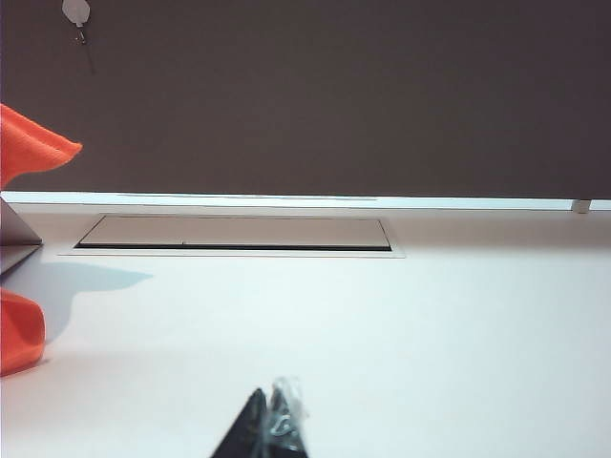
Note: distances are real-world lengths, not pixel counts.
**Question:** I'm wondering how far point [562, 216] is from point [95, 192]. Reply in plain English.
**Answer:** My estimate is 0.676 m.

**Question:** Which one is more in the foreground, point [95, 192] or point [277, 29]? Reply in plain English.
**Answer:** Point [277, 29] is the nearer one.

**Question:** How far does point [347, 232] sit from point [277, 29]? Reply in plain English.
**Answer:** Somewhere around 0.265 m.

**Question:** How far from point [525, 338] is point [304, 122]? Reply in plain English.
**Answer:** I'd say 0.363 m.

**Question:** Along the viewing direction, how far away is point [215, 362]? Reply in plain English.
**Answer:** It's about 0.345 m away.

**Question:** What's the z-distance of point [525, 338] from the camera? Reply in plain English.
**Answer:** Its depth is about 0.386 m.

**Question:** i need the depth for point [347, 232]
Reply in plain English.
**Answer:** Close to 0.569 m.

